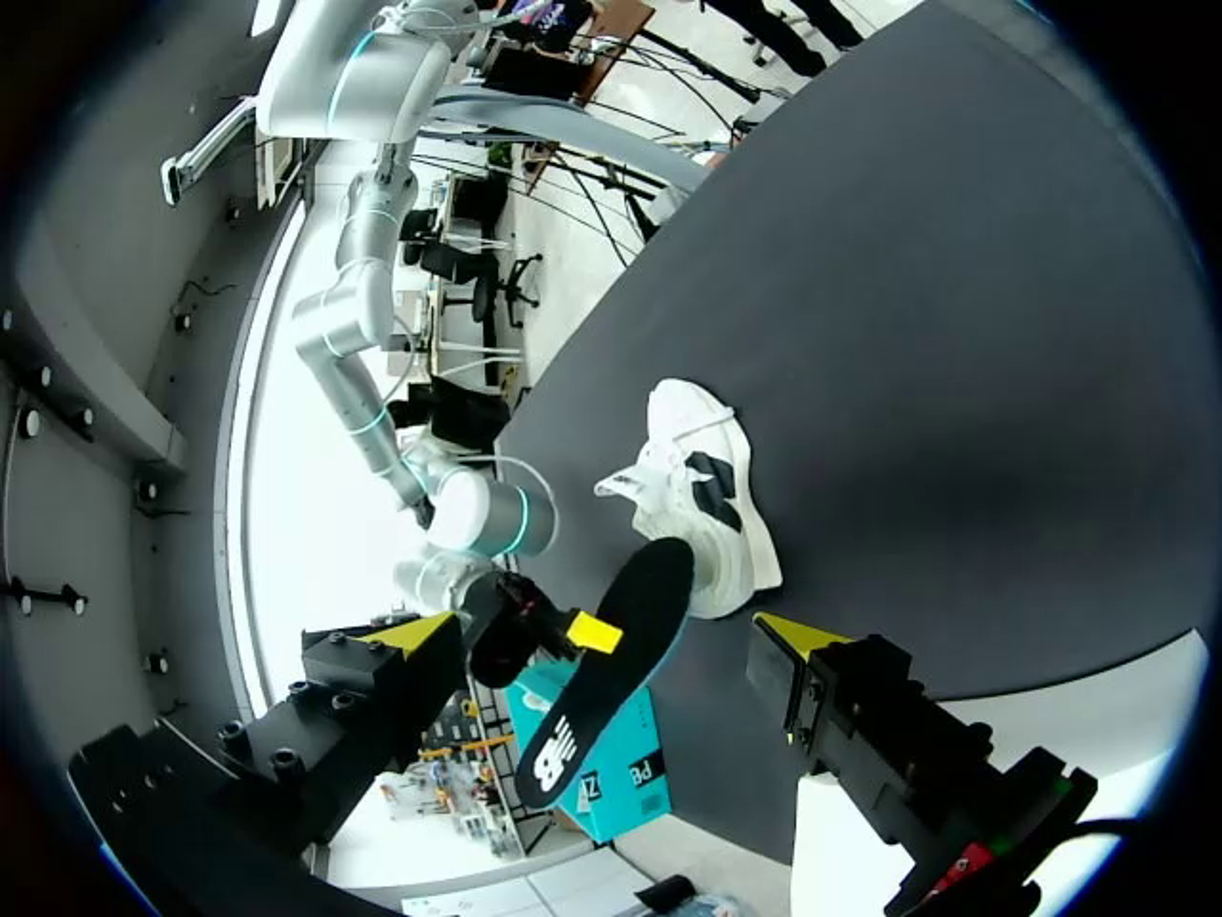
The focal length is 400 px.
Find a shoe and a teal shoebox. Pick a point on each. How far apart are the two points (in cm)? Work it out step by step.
Shoe: pixel (690, 478), depth ≈ 41.6 cm
Teal shoebox: pixel (617, 793), depth ≈ 51.8 cm
Offset across the image ≈ 54.3 cm
Depth offset = 51.8 − 41.6 = 10.2 cm
Straight-line distance = √(offset across the image² + depth offset²) = √(54.3² + 10.2²) = 55.2 cm
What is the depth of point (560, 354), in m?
0.857
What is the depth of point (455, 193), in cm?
382.9
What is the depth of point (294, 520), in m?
2.618
